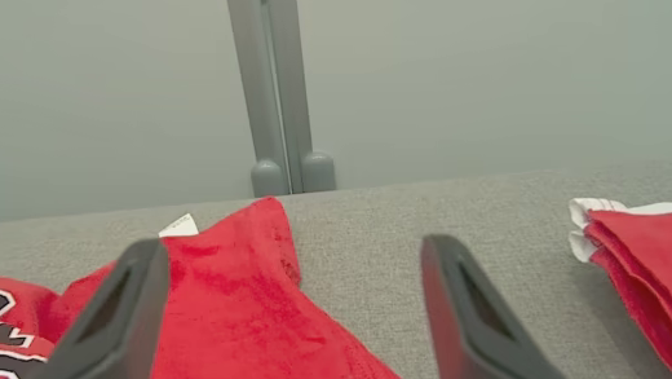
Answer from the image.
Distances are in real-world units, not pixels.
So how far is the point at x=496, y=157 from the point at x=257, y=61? 25.7 cm.
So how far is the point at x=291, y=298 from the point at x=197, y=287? 6.4 cm.
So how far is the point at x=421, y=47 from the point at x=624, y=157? 23.7 cm.
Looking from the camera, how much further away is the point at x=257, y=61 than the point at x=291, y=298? 25.9 cm.
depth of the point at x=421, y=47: 60.4 cm.
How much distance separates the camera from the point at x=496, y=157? 65.9 cm.
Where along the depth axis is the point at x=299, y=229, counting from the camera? 42.8 cm.
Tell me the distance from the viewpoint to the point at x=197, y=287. 36.7 cm.
